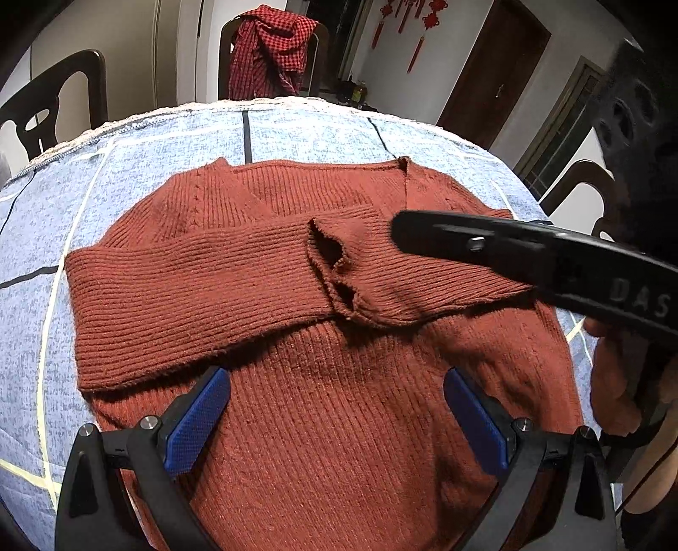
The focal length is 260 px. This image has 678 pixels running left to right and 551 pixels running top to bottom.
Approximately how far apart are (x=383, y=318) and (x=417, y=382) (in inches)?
1.65

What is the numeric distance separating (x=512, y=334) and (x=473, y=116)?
8.756 ft

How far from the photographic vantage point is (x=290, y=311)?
0.390 feet

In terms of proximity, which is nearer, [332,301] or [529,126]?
[332,301]

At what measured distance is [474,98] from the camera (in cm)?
164.6

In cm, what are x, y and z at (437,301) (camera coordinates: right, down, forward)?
(6.3, 0.7, 15.0)

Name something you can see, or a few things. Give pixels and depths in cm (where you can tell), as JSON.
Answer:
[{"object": "red checked cloth", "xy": [271, 51]}, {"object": "rust-red knit sweater", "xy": [322, 424], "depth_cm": 10.9}, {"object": "blue checked tablecloth", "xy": [297, 132], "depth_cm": 23.5}]

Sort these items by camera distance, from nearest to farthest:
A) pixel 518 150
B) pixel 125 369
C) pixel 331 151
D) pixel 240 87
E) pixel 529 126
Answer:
pixel 125 369 → pixel 331 151 → pixel 240 87 → pixel 529 126 → pixel 518 150

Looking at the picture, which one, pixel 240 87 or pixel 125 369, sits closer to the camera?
pixel 125 369

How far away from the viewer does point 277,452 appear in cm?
9.7

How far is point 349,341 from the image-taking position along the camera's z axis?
125mm

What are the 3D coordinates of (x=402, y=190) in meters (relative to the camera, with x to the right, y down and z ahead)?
(0.064, -0.094, 0.228)

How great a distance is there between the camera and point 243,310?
0.116 meters

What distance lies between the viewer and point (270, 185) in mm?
186

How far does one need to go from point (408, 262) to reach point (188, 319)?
129 mm

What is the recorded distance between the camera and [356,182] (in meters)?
0.214

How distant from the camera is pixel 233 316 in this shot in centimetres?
11.3

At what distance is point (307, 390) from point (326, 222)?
10.1 centimetres
